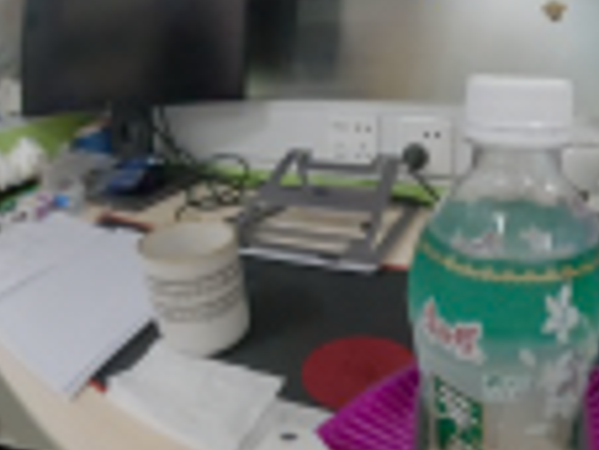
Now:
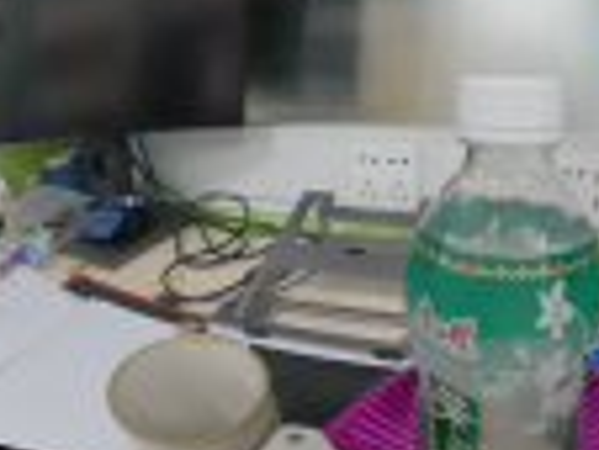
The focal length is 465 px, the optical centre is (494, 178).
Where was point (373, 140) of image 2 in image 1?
[344, 111]
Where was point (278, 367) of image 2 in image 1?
[254, 265]
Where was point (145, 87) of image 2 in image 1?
[167, 69]
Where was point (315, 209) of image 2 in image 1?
[296, 163]
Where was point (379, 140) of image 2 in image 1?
[348, 111]
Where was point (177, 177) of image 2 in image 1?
[191, 142]
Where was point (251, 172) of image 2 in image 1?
[251, 137]
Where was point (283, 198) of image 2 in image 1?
[275, 158]
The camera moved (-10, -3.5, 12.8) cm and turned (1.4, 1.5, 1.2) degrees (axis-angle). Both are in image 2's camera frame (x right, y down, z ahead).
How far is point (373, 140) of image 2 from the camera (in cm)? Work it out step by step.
Match in image 1: (344, 111)
Lens distortion: too large to triangulate
Depth ≈ 52.9 cm
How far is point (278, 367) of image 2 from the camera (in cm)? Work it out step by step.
Match in image 1: (254, 265)
Lens distortion: too large to triangulate
Depth ≈ 30.2 cm
